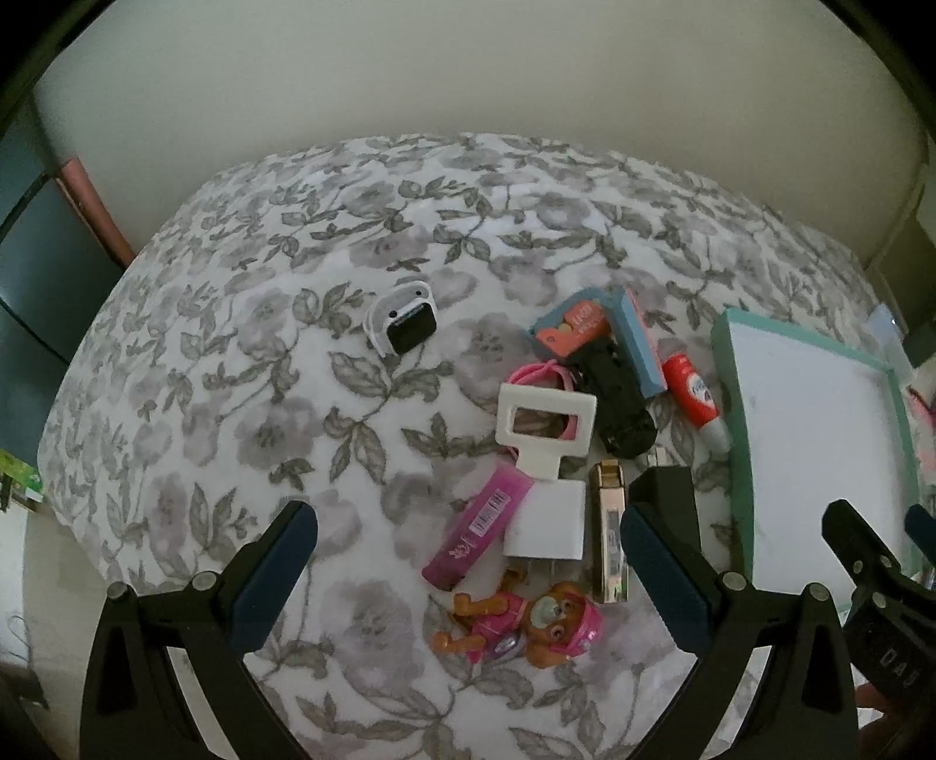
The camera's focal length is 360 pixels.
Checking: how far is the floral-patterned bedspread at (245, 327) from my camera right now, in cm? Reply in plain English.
Along the camera's viewing axis, the floral-patterned bedspread at (245, 327) is 28.3 cm out.
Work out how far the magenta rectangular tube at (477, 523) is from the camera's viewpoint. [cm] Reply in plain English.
The distance between the lens and the magenta rectangular tube at (477, 523) is 17.3 cm.
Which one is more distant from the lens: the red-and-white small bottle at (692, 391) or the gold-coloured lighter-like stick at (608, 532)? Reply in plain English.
Looking at the red-and-white small bottle at (692, 391) and the gold-coloured lighter-like stick at (608, 532), the one further back is the red-and-white small bottle.
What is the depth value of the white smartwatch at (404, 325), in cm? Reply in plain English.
The white smartwatch at (404, 325) lies at roughly 23.5 cm from the camera.
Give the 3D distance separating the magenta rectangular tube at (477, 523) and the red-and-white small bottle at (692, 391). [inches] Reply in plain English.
The actual distance between the magenta rectangular tube at (477, 523) and the red-and-white small bottle at (692, 391) is close to 6.3 in.
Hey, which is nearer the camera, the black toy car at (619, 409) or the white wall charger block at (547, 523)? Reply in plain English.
Between the black toy car at (619, 409) and the white wall charger block at (547, 523), the one closer to the camera is the white wall charger block.
